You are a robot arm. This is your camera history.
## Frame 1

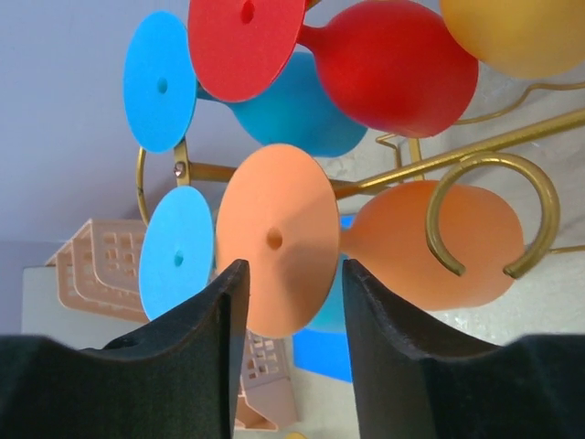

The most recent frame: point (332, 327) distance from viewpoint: 274 mm
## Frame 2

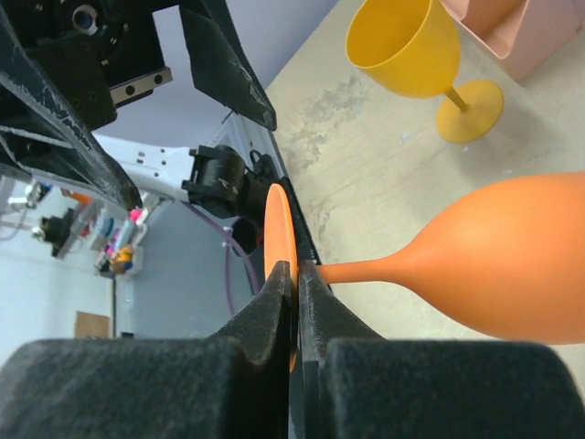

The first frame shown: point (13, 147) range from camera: 484 mm
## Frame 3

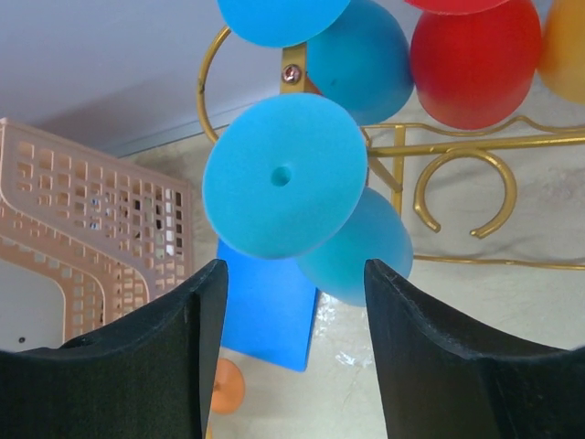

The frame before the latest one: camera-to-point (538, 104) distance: 379 mm
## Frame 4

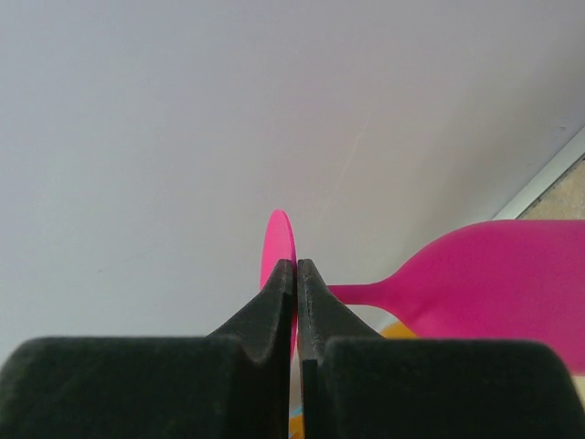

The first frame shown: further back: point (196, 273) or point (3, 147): point (3, 147)
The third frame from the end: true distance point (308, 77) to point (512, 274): 596 mm
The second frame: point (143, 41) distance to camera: 239 mm
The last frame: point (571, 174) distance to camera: 404 mm
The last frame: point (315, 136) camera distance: 327 mm
